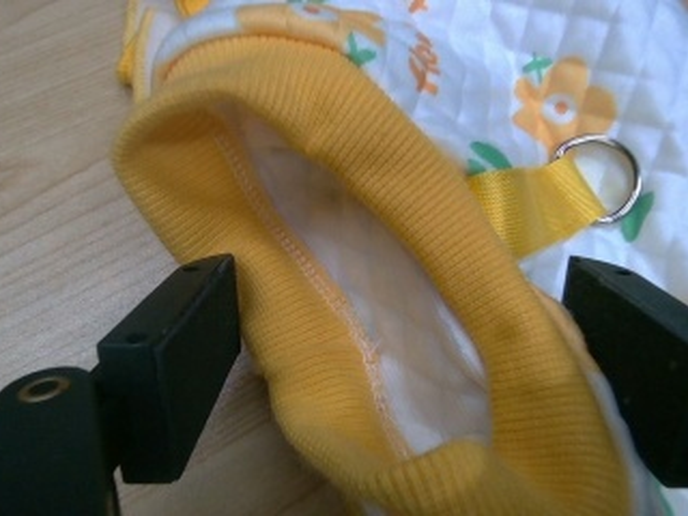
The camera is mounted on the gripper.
1. Say the depth of the spot at column 284, row 299.
A) 4.6 centimetres
B) 9.0 centimetres
B
2. Judging from the image, how far is the spot at column 465, row 287 from the spot at column 351, row 312?
A) 3.9 centimetres
B) 2.3 centimetres
B
3. Depth reading at the spot at column 465, row 287?
A) 4.0 centimetres
B) 8.5 centimetres
C) 0.9 centimetres
D) 1.8 centimetres
B
4. Compute the depth of the spot at column 676, row 218 in camera coordinates.
A) 6.8 centimetres
B) 11.8 centimetres
B
